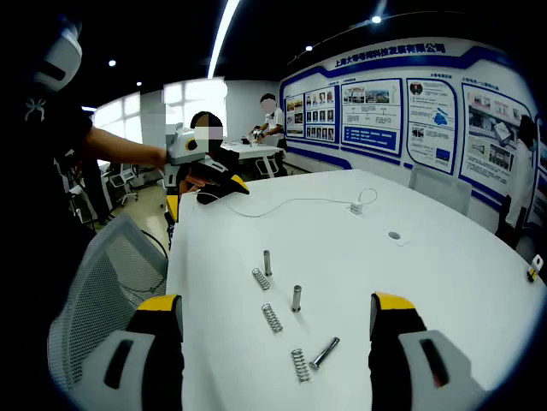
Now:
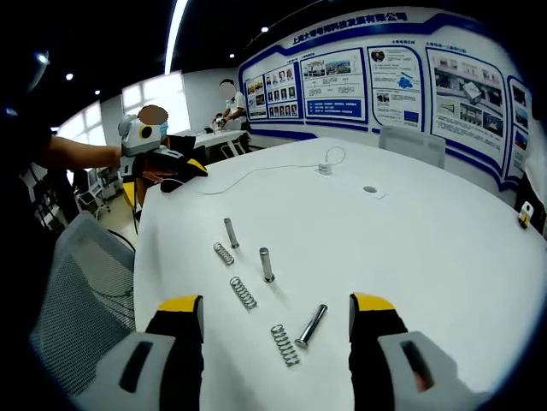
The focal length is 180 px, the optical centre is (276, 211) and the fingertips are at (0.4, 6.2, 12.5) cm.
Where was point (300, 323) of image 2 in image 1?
[315, 350]
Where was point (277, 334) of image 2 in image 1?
[296, 355]
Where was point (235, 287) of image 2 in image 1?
[266, 312]
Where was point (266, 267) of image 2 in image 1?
[295, 300]
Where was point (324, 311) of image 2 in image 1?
[336, 343]
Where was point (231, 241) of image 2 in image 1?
[265, 270]
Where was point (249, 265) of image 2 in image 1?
[279, 293]
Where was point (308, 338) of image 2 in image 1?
[320, 362]
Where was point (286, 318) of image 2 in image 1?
[305, 344]
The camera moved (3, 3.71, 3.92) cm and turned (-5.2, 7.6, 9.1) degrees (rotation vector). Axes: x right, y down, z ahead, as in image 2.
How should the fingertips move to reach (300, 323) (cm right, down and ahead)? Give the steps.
Same point in image 1: (315, 350)
Lens distortion: too large to triangulate
Depth ≈ 18.3 cm
Right of the camera ≈ 2.8 cm
Down from the camera ≈ 13.2 cm
Offset = (right, down, depth) - fingertips = (2.8, 13.2, 18.3) - (0.4, 6.2, 12.5) = (2.4, 7.0, 5.8) cm
Is that point where the fingertips would close? no
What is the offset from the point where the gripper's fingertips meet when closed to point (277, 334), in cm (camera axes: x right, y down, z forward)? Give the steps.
Same point in image 1: (296, 355)
Lens distortion: too large to triangulate
Depth ≈ 17.3 cm
Right of the camera ≈ 0.1 cm
Down from the camera ≈ 14.2 cm
Offset = (right, down, depth) - fingertips = (0.1, 14.2, 17.3) - (0.4, 6.2, 12.5) = (-0.3, 8.0, 4.8) cm
Is that point where the fingertips would close? no
